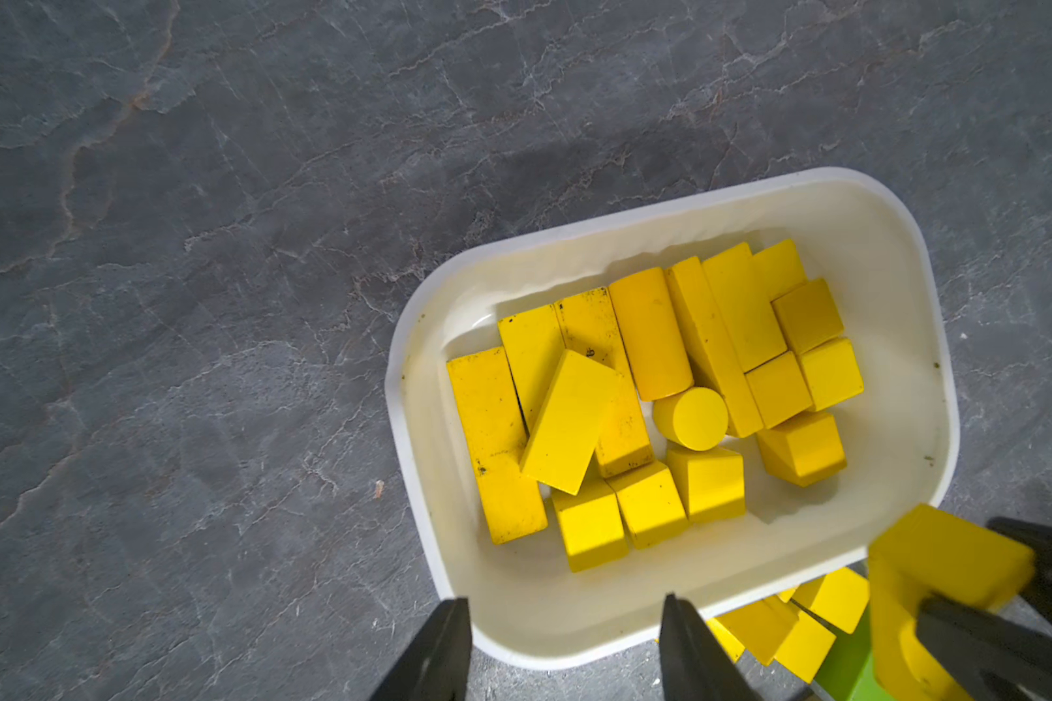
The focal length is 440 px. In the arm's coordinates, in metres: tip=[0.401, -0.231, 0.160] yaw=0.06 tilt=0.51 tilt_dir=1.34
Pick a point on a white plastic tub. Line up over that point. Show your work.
White plastic tub: at (553, 617)
Going straight down, the gripper lands at: (520, 491)
Gap right in the image ≈ 0.013 m
Gap up in the image ≈ -0.047 m
Image right, in the arm's axes = (cos(yaw), sin(yaw)) = (cos(0.06), sin(0.06)) = (0.998, 0.060)
Image up, in the arm's axes = (-sin(yaw), cos(yaw)) = (-0.060, 0.998)
Move = gap right × image right + gap up × image up = 0.013 × (0.998, 0.060) + (-0.047) × (-0.060, 0.998) = (0.016, -0.046) m
Target = tip + move = (0.401, -0.231) + (0.016, -0.046) = (0.417, -0.277) m
Distance to move = √(0.016² + (-0.046)²) = 0.049 m
Lined up already (within 0.02 m)? 0.049 ≥ 0.02, so no
